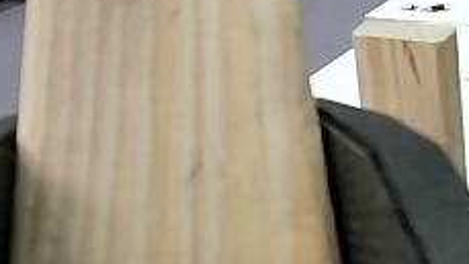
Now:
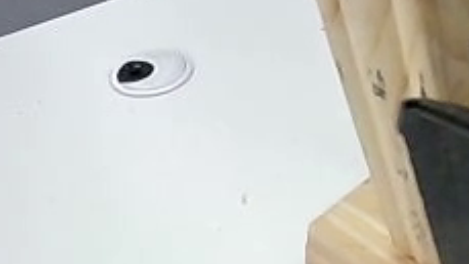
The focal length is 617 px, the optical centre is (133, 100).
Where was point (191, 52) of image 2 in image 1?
out of view
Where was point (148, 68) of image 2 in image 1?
out of view
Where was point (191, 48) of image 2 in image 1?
out of view
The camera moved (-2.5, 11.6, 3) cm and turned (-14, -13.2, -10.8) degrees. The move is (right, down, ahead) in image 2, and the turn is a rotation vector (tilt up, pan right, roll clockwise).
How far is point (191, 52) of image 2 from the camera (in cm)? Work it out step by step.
Same point in image 1: out of view, so can't triangulate
Depth by eye ≈ 46.9 cm
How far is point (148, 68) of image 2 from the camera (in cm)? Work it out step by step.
Same point in image 1: out of view, so can't triangulate
Depth by eye ≈ 45.9 cm
